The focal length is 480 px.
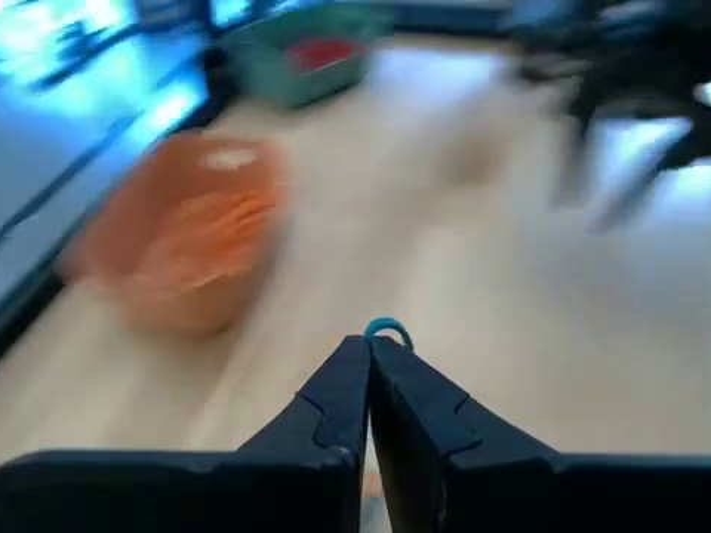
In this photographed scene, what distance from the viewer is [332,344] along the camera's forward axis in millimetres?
298

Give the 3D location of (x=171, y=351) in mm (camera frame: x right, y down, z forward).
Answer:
(-116, 54, 295)

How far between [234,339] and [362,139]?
24.0 cm

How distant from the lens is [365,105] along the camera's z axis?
497mm

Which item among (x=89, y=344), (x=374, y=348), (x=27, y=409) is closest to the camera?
(x=374, y=348)

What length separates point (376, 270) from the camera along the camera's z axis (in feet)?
1.117

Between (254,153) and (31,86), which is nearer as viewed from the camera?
(254,153)

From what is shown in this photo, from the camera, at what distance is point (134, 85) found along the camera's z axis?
224.7 centimetres

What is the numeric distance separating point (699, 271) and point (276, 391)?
293 mm

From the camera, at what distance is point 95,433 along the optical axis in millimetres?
253

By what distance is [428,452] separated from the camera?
0.214 feet

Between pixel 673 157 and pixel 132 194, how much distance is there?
13.41 inches

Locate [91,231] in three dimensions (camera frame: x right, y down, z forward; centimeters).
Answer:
(-16.3, -2.1, 28.5)

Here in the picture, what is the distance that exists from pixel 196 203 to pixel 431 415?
1.102 ft

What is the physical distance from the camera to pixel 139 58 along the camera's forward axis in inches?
96.40

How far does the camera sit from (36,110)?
2.087 metres

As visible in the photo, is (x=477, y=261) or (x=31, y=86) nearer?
(x=477, y=261)
